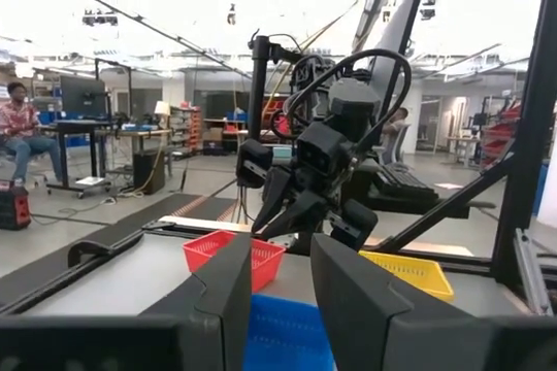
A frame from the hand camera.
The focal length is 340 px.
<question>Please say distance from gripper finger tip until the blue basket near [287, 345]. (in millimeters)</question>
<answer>337</answer>
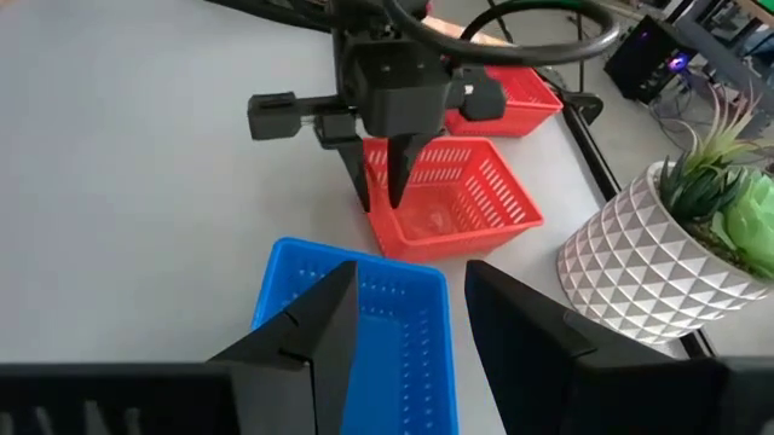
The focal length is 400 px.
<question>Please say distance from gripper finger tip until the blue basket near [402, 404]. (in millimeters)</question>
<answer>174</answer>
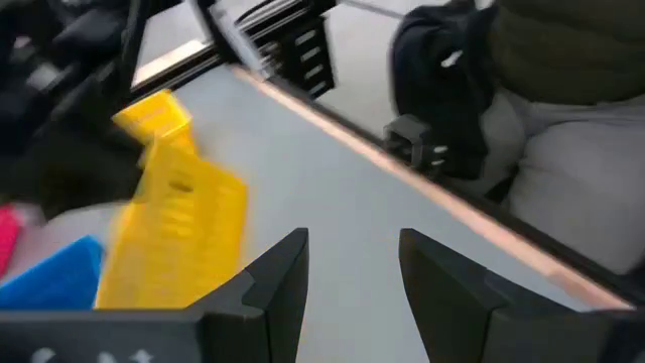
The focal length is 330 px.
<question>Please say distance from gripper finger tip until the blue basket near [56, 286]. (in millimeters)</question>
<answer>360</answer>
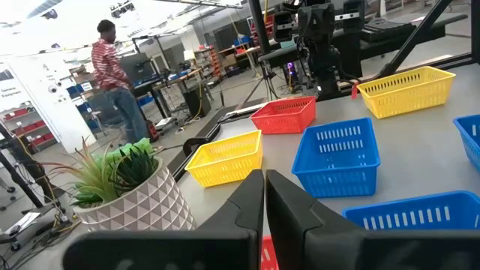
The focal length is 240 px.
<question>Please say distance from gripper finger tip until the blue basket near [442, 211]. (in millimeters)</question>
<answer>268</answer>
